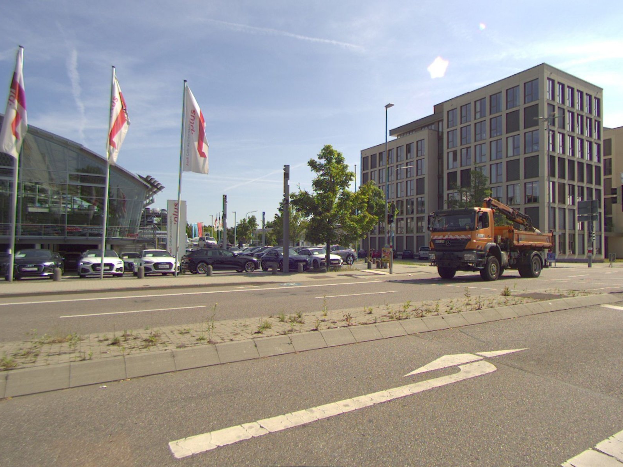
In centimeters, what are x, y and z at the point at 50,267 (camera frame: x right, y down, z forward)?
(-1142, 143, 1647)

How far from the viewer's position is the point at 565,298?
882 cm

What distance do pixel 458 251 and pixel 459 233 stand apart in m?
0.79

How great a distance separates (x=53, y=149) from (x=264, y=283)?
29301mm

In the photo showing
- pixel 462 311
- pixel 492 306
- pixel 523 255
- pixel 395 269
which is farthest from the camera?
pixel 395 269

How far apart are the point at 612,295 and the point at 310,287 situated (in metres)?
8.25

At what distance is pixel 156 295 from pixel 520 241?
638 inches

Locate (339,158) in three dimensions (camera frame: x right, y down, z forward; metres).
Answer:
(1.65, -4.24, 22.71)

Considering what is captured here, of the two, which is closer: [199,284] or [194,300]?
[194,300]

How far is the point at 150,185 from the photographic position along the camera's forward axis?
115ft

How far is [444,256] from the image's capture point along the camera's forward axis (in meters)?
17.2

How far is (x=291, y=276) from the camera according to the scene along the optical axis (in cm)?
1746

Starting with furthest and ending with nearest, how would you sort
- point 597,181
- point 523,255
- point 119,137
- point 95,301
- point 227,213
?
point 597,181
point 227,213
point 523,255
point 119,137
point 95,301

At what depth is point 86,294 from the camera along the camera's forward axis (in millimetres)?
10928

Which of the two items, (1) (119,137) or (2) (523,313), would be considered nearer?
(2) (523,313)

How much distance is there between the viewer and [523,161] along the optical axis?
56.2 metres

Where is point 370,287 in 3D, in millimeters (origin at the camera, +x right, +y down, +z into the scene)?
(1941, 1703, 12657)

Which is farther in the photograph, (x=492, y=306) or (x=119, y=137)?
(x=119, y=137)

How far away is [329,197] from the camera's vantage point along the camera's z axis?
21618 mm

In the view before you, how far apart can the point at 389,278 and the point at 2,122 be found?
16005 millimetres

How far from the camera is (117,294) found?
35.7 ft

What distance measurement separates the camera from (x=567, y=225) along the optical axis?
190 feet

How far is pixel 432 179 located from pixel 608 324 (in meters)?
69.1
